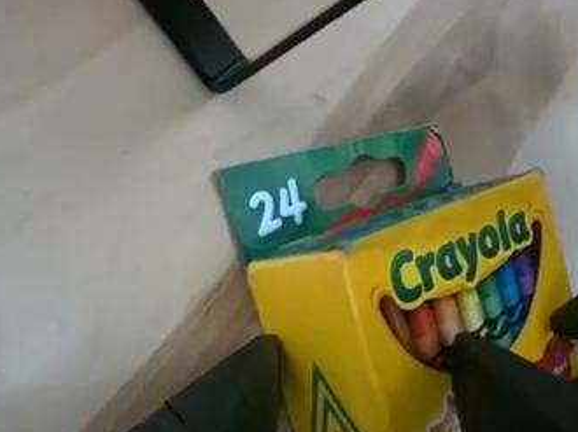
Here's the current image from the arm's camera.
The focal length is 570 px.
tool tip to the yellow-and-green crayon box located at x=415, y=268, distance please 2.0 centimeters
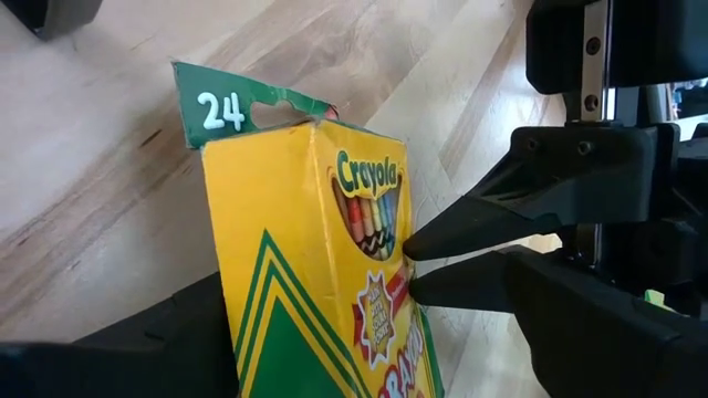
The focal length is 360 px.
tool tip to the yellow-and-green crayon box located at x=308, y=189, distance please 5.2 centimeters
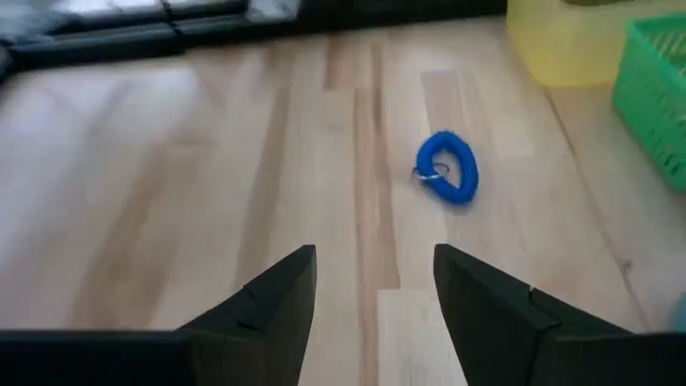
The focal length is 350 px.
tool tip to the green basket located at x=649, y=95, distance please 22.0 centimeters
